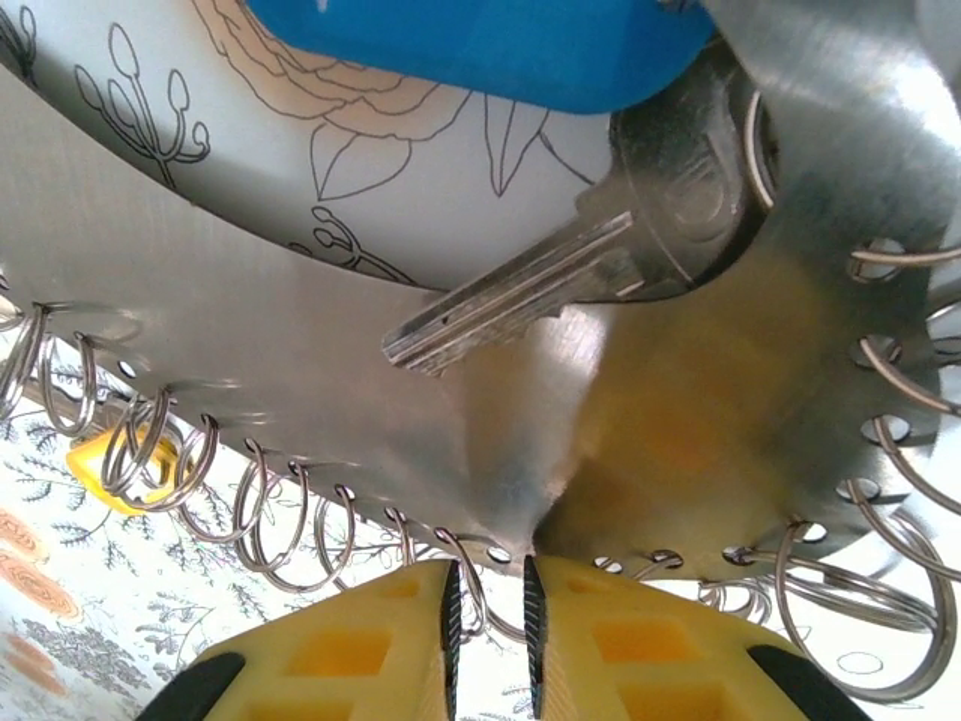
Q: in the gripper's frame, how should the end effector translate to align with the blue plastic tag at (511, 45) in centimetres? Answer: 0.1cm right, 7.5cm up
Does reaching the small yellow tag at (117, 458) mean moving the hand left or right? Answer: left
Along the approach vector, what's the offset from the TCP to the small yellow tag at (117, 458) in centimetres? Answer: approx. 3.3cm
